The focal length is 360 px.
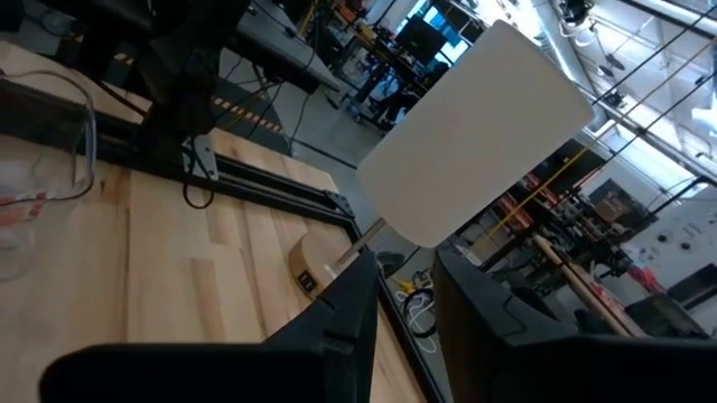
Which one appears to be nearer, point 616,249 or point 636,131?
point 616,249

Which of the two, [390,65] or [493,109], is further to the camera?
[390,65]

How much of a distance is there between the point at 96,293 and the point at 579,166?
10.194 ft

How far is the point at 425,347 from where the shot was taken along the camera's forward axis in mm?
2093

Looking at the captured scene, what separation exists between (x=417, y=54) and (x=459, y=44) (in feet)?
2.00

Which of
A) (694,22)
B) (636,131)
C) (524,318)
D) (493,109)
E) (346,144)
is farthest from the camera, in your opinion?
(636,131)

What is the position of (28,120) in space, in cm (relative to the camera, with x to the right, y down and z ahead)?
(-35.1, -8.7, 37.9)

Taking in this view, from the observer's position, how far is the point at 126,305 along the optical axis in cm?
33.6

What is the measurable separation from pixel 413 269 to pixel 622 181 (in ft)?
9.04

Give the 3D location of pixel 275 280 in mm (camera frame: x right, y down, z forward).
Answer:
(-117, 104, 491)

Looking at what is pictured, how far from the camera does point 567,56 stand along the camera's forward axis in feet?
14.79

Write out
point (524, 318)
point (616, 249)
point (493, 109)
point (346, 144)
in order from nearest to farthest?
1. point (524, 318)
2. point (493, 109)
3. point (616, 249)
4. point (346, 144)

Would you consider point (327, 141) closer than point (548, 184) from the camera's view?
No

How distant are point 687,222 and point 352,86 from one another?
12.717 feet

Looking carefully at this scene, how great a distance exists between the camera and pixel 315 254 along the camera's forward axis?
539 millimetres

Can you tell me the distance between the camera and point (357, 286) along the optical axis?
0.08 m

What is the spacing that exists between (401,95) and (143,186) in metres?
4.22

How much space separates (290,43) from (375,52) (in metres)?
3.78

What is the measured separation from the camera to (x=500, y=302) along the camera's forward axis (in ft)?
0.23

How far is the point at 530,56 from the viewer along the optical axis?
34.9 cm

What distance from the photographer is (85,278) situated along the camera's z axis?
0.33 meters

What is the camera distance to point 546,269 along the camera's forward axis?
2.73m

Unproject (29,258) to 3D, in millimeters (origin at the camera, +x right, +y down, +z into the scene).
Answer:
(-286, 47, 310)
